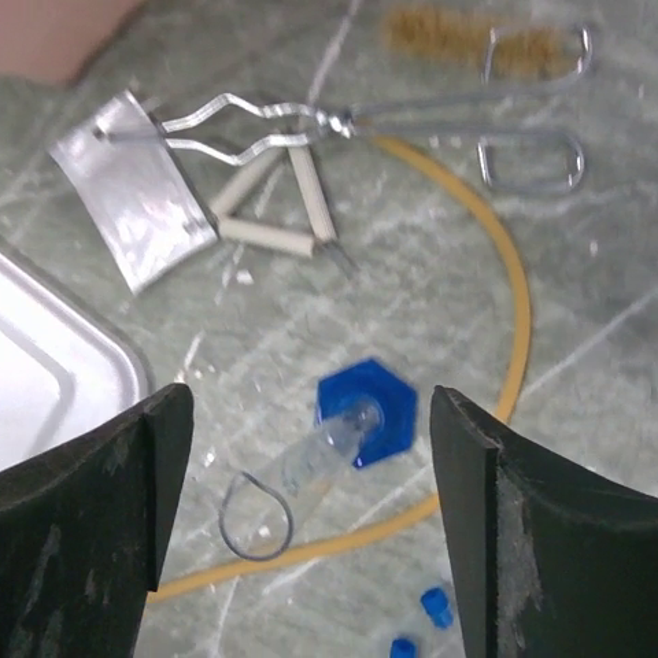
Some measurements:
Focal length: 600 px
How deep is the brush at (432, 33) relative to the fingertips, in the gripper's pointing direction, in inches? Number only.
8.5

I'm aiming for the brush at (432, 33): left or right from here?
right

